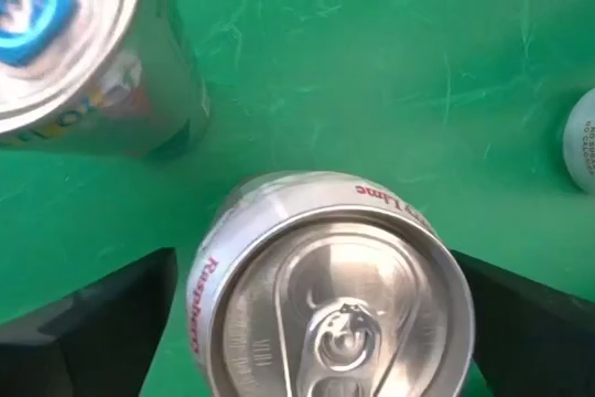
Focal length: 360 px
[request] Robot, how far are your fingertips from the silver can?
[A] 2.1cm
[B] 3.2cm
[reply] B
